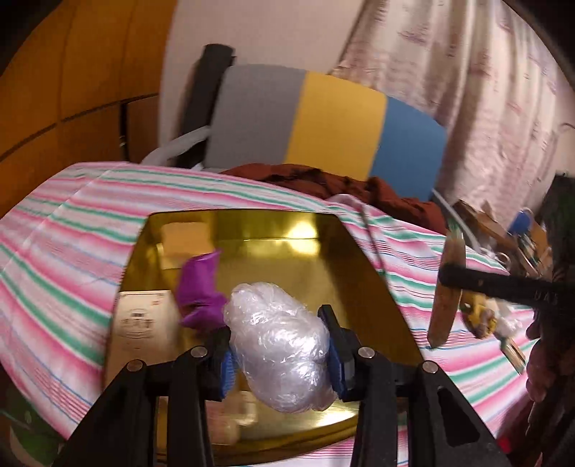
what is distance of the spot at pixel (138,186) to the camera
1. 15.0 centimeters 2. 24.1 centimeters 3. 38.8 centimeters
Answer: 3
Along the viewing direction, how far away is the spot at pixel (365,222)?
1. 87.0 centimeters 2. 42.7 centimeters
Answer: 2
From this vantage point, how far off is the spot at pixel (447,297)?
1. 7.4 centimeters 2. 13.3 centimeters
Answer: 2
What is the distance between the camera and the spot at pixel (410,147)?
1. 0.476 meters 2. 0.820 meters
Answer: 2
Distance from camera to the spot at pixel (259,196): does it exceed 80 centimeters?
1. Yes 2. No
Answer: 2
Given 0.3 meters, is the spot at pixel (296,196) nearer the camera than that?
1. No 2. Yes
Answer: 1
